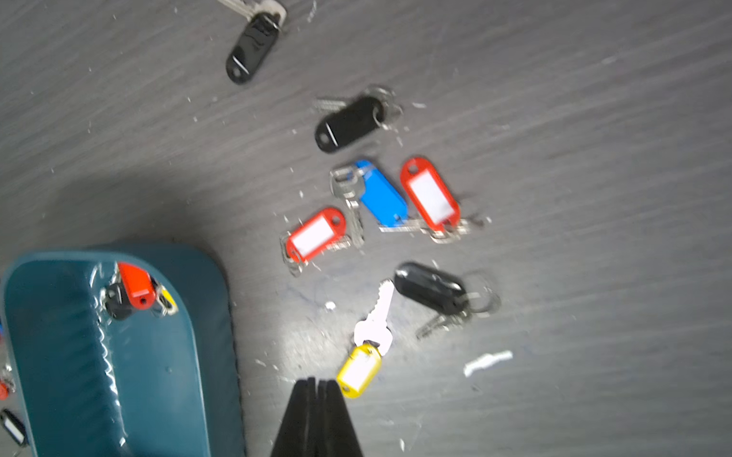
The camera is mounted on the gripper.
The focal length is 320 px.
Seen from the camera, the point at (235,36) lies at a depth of 212 mm.
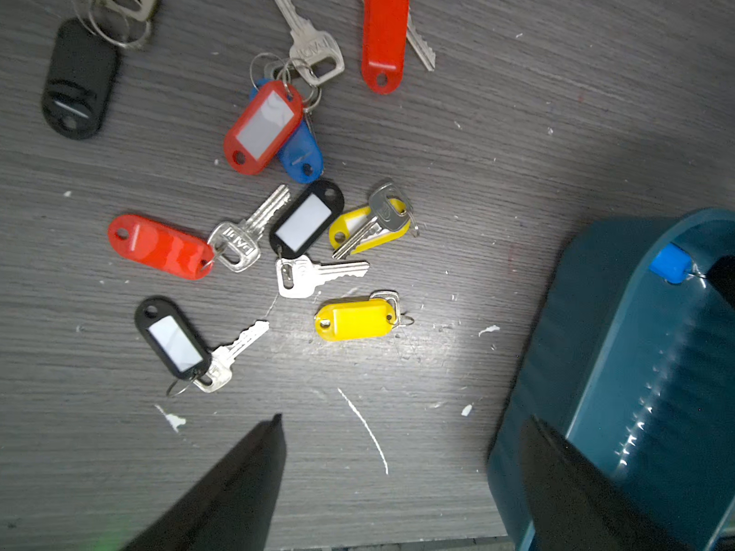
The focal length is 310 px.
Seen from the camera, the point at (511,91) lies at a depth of 171 mm.
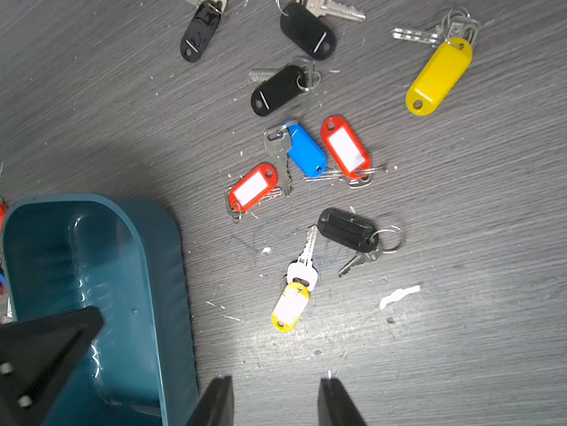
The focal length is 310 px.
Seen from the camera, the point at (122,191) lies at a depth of 327 mm.
